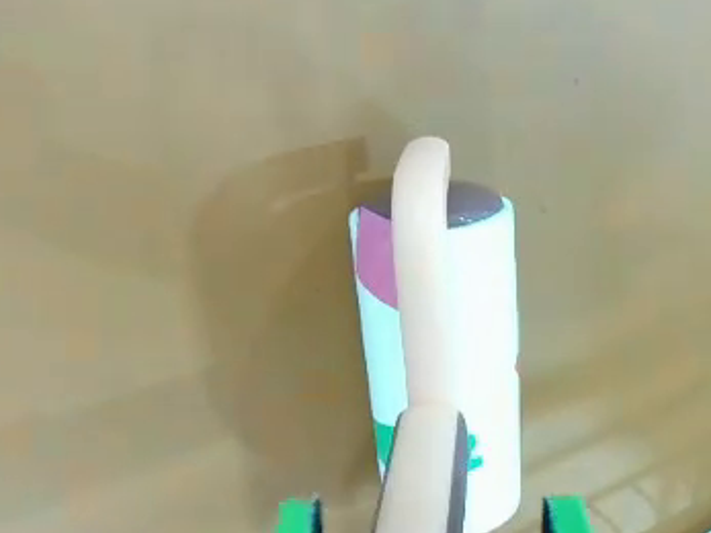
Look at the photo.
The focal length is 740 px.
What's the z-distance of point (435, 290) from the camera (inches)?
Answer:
6.3 inches
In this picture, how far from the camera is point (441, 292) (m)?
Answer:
0.161 meters
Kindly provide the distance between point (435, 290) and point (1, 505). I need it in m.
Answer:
0.152 meters
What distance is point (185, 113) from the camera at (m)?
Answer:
0.198 meters
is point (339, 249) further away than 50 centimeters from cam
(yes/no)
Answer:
no
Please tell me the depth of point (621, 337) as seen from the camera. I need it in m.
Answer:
0.278 meters
